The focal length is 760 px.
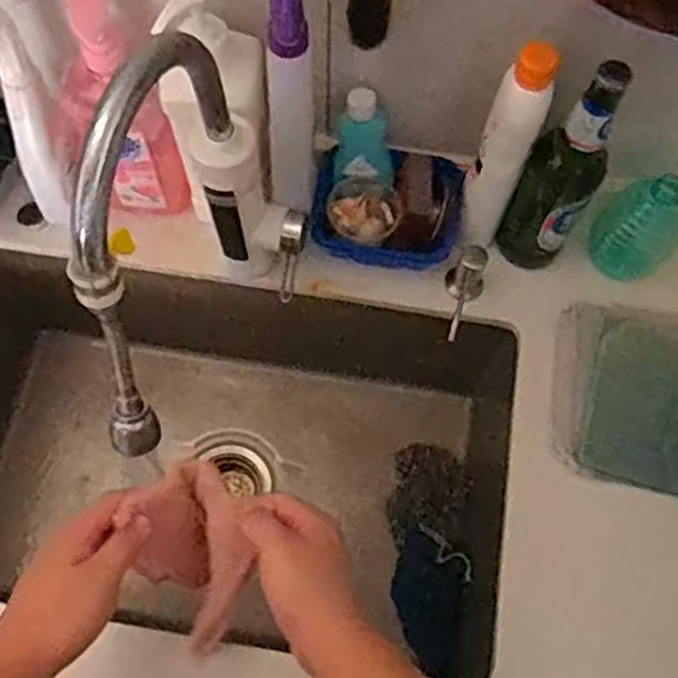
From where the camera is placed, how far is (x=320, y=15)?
0.658 metres

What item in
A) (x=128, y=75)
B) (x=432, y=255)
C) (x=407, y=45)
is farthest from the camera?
(x=432, y=255)

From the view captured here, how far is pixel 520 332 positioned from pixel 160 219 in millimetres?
411

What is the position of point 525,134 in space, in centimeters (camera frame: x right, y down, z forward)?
(15.8, -17.3, 64.6)

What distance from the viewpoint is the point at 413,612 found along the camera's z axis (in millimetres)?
870

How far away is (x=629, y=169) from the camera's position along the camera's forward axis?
2.460ft

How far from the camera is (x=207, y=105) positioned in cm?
59.1

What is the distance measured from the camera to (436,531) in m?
0.890

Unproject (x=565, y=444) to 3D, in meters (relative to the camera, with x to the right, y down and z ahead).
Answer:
(0.222, 0.103, 0.747)

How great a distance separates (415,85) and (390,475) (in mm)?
462

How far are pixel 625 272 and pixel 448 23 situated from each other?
30.9cm

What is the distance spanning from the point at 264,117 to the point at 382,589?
0.556m

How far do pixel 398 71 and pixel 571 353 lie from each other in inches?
12.90

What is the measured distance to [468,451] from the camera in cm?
90.1

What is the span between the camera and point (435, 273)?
0.814 meters

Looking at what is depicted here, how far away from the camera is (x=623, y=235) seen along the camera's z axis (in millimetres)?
754

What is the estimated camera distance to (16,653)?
474mm

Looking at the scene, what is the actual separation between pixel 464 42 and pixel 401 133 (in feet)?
0.375

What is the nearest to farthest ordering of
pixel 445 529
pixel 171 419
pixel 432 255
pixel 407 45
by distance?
pixel 407 45 < pixel 432 255 < pixel 445 529 < pixel 171 419

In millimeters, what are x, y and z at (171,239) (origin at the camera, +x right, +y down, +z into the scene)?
(-189, -111, 859)

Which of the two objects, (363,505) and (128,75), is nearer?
(128,75)

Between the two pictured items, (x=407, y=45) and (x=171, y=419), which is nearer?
(x=407, y=45)

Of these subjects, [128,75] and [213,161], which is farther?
[213,161]
